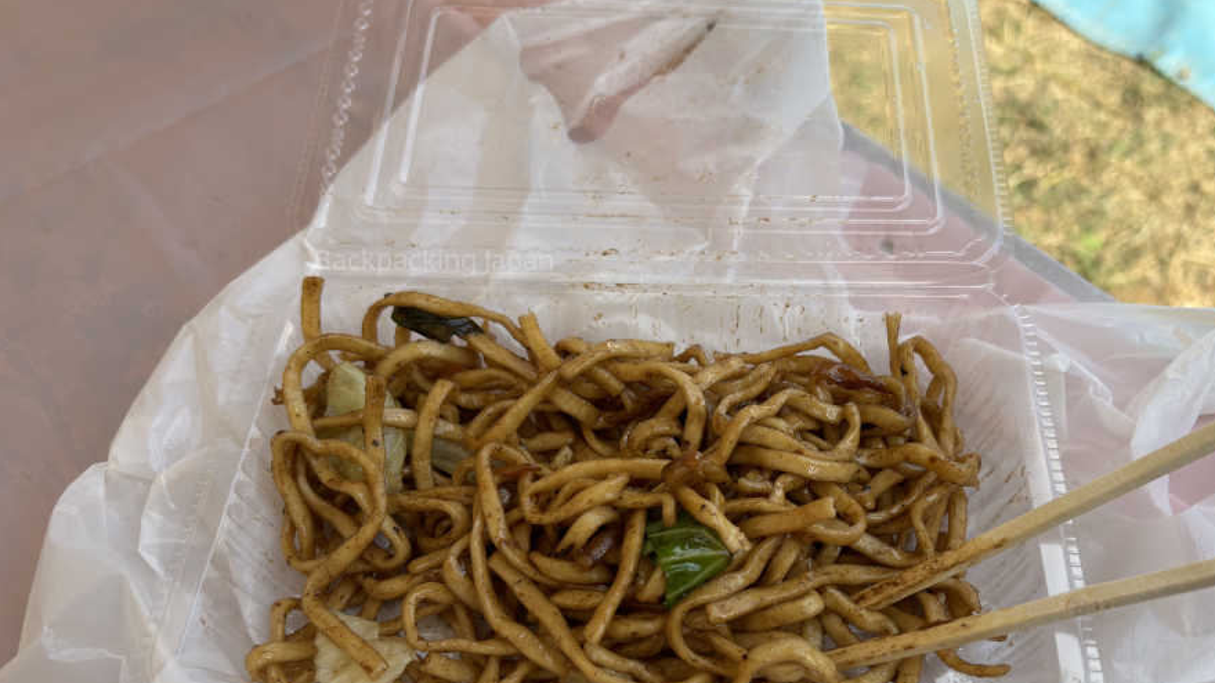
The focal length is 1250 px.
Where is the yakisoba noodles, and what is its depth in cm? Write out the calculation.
Pixel: (608, 513)
Opposite edges: (285, 501), (965, 524)
Size in pixels = √((965 − 285)² + (524 − 501)²) = 680 px
Actual size ≈ 15.3 cm
Distance = focal length × actual size / size in pixels = 1250 × 15.3 / 680 = 28.1 cm
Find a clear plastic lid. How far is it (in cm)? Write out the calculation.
Pixel: (654, 100)
Opposite edges: (325, 100), (989, 122)
Size in pixels = √((989 − 325)² + (122 − 100)²) = 664 px
Actual size ≈ 18.2 cm
Distance = focal length × actual size / size in pixels = 1250 × 18.2 / 664 = 34.3 cm
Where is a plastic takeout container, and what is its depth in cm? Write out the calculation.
Pixel: (680, 291)
Opposite edges: (332, 82), (1077, 556)
Size in pixels = √((1077 − 332)² + (556 − 82)²) = 883 px
Actual size ≈ 22.6 cm
Distance = focal length × actual size / size in pixels = 1250 × 22.6 / 883 = 32.0 cm
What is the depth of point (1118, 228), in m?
0.459
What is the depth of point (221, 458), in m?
0.286
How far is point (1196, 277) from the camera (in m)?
0.450
